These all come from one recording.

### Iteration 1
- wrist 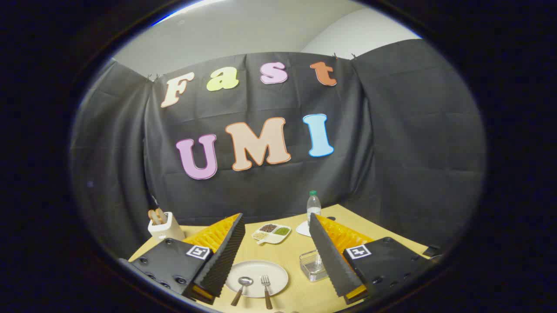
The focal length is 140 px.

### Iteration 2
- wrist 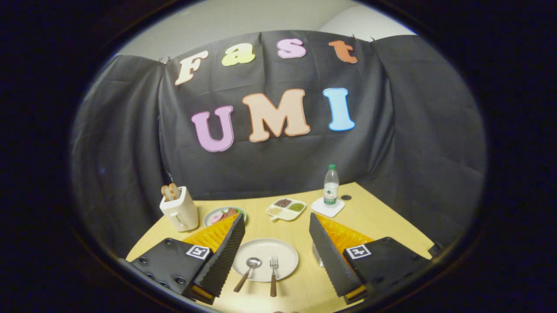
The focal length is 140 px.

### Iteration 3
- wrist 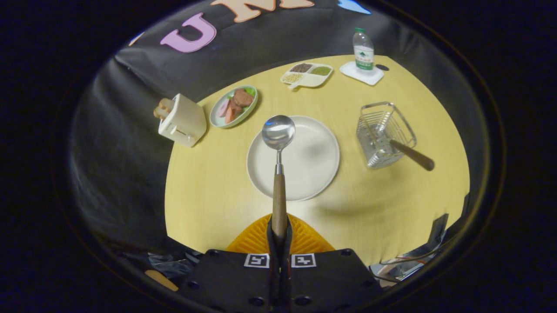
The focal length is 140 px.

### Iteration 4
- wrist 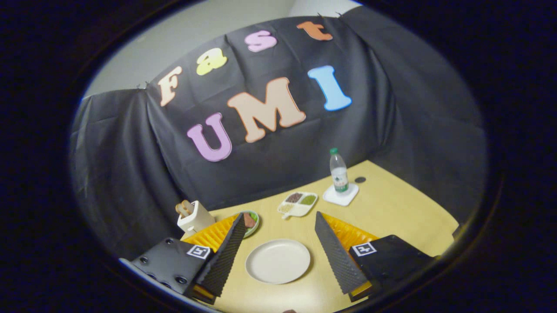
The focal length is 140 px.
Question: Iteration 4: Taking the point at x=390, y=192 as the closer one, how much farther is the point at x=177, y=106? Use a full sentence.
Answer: The point at x=177, y=106 is more remote from the camera than the point at x=390, y=192 by 0.264 metres.

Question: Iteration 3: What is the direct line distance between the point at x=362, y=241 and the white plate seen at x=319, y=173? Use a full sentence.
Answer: The real-world distance between the point at x=362, y=241 and the white plate seen at x=319, y=173 is approximately 0.192 metres.

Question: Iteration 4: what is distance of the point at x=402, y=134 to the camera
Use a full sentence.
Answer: The point at x=402, y=134 sits 0.626 metres from the camera.

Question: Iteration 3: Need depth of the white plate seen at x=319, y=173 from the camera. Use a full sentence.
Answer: The camera is separated from the white plate seen at x=319, y=173 by 0.284 metres.

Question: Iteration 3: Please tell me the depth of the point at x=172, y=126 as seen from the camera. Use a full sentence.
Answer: In camera coordinates, the point at x=172, y=126 has a depth of 0.355 metres.

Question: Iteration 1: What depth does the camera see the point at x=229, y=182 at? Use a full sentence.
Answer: The distance from the camera to the point at x=229, y=182 is 0.825 metres.

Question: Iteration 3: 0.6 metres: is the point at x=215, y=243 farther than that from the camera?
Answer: No

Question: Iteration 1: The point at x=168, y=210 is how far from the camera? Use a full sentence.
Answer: The camera is separated from the point at x=168, y=210 by 0.740 metres.

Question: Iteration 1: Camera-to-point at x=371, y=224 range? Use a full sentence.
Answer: In camera coordinates, the point at x=371, y=224 has a depth of 0.543 metres.

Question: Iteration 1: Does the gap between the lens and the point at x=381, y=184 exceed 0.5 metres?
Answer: Yes

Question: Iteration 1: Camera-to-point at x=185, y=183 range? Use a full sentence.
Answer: From where the picture was taken, the point at x=185, y=183 is about 0.773 metres away.

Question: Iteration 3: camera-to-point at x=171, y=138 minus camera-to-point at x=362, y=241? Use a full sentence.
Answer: From the viewpoint, the point at x=171, y=138 is farther than the point at x=362, y=241 by approximately 0.190 metres.

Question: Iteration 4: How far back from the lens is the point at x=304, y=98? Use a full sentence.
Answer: The point at x=304, y=98 lies at roughly 0.707 metres from the camera.

